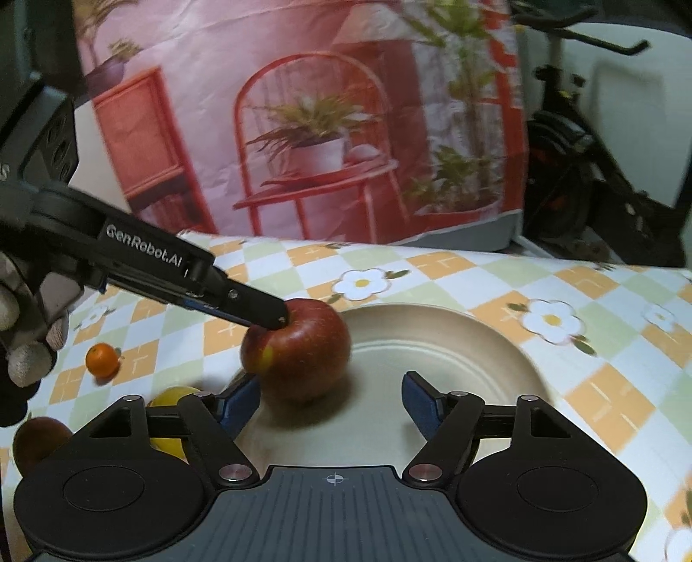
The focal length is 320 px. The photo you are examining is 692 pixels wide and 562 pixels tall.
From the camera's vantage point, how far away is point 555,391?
0.533ft

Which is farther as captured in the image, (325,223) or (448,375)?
(325,223)

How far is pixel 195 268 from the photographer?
0.402 feet

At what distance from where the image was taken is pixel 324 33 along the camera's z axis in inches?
23.20

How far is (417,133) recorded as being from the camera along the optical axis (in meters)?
0.79

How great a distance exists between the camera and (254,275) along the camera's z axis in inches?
14.62

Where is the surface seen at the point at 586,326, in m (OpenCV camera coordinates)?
(0.200, 0.018, 0.195)

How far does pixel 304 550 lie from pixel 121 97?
0.90 meters

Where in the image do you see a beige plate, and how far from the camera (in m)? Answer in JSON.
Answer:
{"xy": [454, 359], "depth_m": 0.196}

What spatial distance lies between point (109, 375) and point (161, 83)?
2.271 feet

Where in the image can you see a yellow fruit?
[171, 398]

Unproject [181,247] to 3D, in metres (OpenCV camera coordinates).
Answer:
(-0.059, -0.022, 0.116)

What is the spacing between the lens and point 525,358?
159mm

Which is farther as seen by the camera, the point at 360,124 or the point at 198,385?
the point at 360,124

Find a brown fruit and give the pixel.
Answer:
(39, 441)

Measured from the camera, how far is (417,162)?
0.84 metres

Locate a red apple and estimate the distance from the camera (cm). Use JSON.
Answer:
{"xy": [303, 350], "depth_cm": 16.7}

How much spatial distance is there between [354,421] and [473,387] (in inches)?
2.95

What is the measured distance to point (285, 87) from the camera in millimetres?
653

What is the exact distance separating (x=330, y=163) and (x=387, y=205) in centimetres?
20.9
